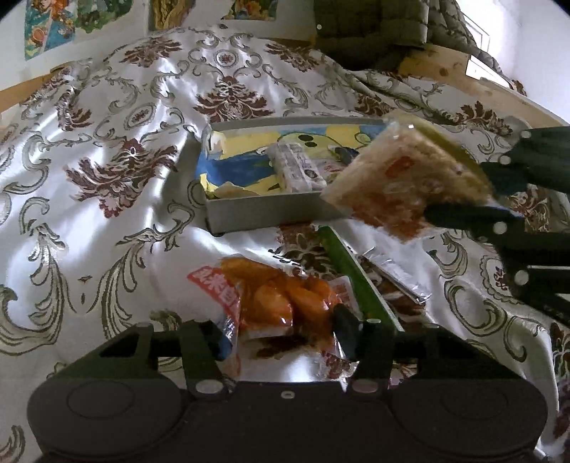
proximity winner the silvery wrapper at 395,272 vs the small white packet at 298,169 - the silvery wrapper
distance from camera to the shallow grey box at 264,210 - 23.4 centimetres
distant one of the orange snack pack at 274,303, the green packet at 353,281 - the green packet
the patterned bedspread at 107,150 z distance from camera - 32.5 centimetres
point 206,134 range from camera - 36.4 centimetres
